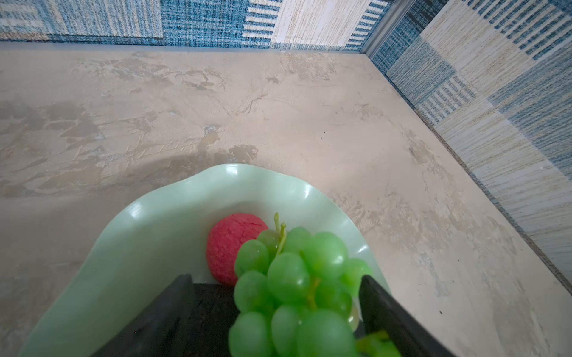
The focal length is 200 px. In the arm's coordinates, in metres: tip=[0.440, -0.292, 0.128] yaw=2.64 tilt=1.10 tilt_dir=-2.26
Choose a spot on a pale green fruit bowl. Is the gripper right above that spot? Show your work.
Pale green fruit bowl: pixel (155, 235)
Spot straight below the gripper: (231, 303)
Gap right in the image ≈ -0.067 m
Gap up in the image ≈ 0.036 m
Image right, in the arm's axes = (cos(yaw), sin(yaw)) = (cos(2.64), sin(2.64)) = (-0.877, 0.481)
Image up, in the arm's axes = (-sin(yaw), cos(yaw)) = (-0.481, -0.877)
Move = gap right × image right + gap up × image up = -0.067 × (-0.877, 0.481) + 0.036 × (-0.481, -0.877) = (0.041, -0.064) m
Goal = tip + move = (0.440, -0.292) + (0.041, -0.064) = (0.481, -0.356) m
Length of the move = √(0.041² + (-0.064)²) = 0.076 m
Lined up (within 0.02 m)? 0.076 ≥ 0.02, so no
